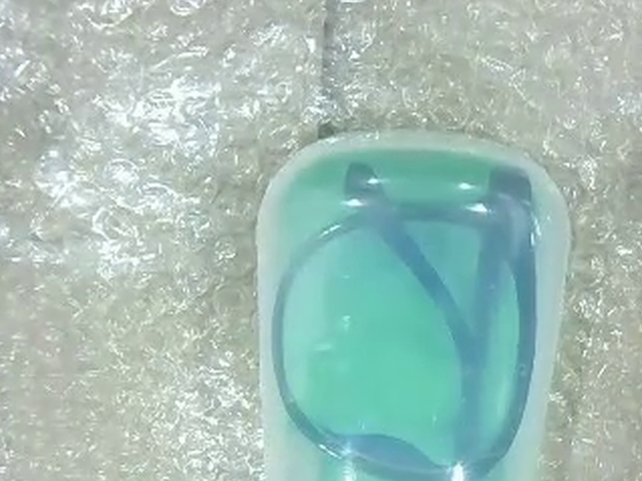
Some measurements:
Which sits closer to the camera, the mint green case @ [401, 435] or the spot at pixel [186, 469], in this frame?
The mint green case @ [401, 435]
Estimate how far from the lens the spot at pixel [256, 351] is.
Around 17.0 cm
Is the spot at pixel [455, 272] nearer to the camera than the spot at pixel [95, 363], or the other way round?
The spot at pixel [455, 272]
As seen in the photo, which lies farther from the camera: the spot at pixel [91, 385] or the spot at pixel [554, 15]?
The spot at pixel [91, 385]
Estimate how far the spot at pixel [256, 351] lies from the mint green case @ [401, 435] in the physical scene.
Around 4.3 cm
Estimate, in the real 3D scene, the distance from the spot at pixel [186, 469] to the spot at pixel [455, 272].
Around 9.3 cm
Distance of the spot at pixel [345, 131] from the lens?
Around 15.3 cm
